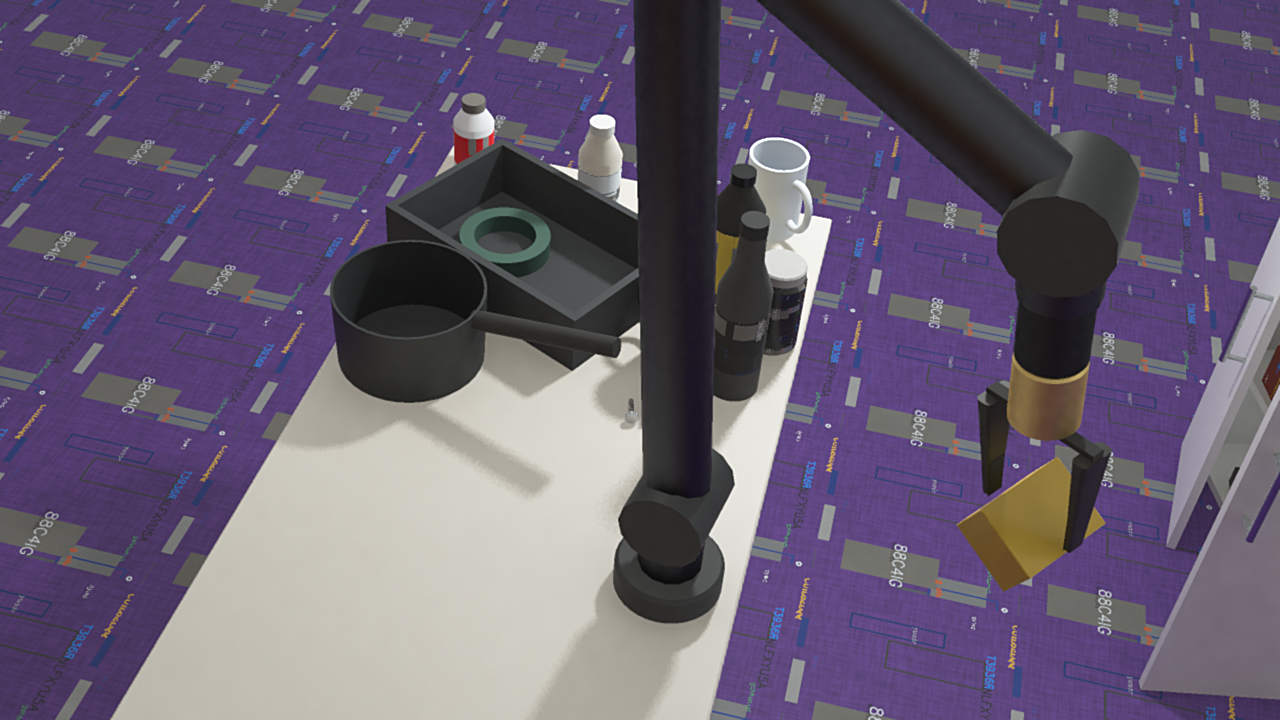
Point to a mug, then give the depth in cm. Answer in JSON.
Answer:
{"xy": [782, 185], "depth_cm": 188.2}

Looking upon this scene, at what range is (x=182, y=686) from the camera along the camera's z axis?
1389 mm

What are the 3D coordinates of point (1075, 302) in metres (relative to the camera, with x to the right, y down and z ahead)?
(0.309, -0.041, 1.090)

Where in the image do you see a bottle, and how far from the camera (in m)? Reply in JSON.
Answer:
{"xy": [472, 127], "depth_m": 1.946}

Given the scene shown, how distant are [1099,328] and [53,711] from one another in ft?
6.234

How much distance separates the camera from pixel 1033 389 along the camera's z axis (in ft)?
3.785

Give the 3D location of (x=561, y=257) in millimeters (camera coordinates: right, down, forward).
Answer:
(-96, -126, 1883)

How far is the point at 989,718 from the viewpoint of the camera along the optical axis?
219.1 cm

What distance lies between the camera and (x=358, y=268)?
172.5 cm

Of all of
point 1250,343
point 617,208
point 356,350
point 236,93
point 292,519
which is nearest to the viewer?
point 292,519

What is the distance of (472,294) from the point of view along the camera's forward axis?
1.745 metres

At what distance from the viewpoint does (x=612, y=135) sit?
1.853m

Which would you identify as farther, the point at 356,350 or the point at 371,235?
the point at 371,235

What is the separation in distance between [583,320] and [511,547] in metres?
0.290

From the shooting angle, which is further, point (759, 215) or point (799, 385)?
point (799, 385)

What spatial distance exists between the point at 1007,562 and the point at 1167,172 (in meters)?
2.245

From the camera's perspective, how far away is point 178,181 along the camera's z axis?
300.1 centimetres

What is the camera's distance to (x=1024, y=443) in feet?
8.584

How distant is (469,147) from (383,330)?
0.322 meters
